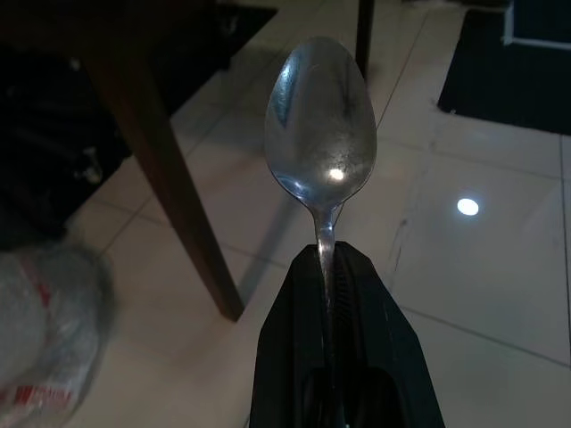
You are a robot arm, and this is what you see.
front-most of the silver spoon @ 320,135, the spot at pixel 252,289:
The silver spoon @ 320,135
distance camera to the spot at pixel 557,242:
888 mm
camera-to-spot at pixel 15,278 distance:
682 mm
